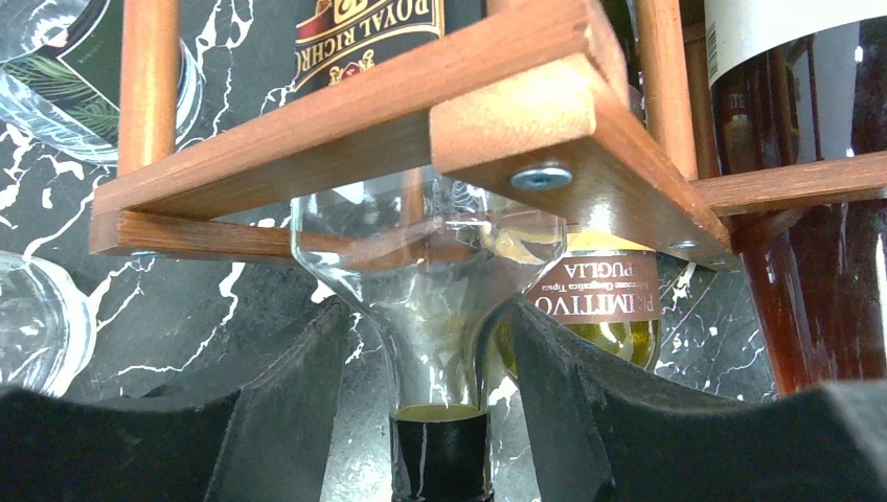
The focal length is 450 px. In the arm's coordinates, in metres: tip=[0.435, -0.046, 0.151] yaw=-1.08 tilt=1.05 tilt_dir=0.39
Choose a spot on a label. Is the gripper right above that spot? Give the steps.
Label: pixel (595, 290)
Spot straight below the gripper: (428, 309)
Offset right in the image ≈ 0.068 m
Offset up in the image ≈ 0.009 m
Image right, in the arm's axes = (cos(yaw), sin(yaw)) = (cos(-1.08), sin(-1.08)) = (0.471, -0.882)
Image up, in the arm's axes = (-sin(yaw), cos(yaw)) = (0.882, 0.471)
Move = offset right × image right + offset up × image up = 0.068 × (0.471, -0.882) + 0.009 × (0.882, 0.471) = (0.040, -0.056) m
Goal = tip + move = (0.435, -0.046) + (0.040, -0.056) = (0.475, -0.102) m
Length of the move = √(0.040² + (-0.056)²) = 0.069 m
Lined up (within 0.02 m)? 0.069 ≥ 0.02, so no
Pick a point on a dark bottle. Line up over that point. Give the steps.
Dark bottle: pixel (799, 99)
Spot straight below the gripper: (428, 309)
Offset right in the image ≈ 0.123 m
Offset up in the image ≈ 0.071 m
Image right, in the arm's axes = (cos(yaw), sin(yaw)) = (cos(-1.08), sin(-1.08)) = (0.471, -0.882)
Image up, in the arm's axes = (-sin(yaw), cos(yaw)) = (0.882, 0.471)
Move = offset right × image right + offset up × image up = 0.123 × (0.471, -0.882) + 0.071 × (0.882, 0.471) = (0.121, -0.075) m
Goal = tip + move = (0.435, -0.046) + (0.121, -0.075) = (0.556, -0.121) m
Length of the move = √(0.121² + (-0.075)²) = 0.142 m
Lined up before the move (within 0.02 m)? 0.142 ≥ 0.02, so no
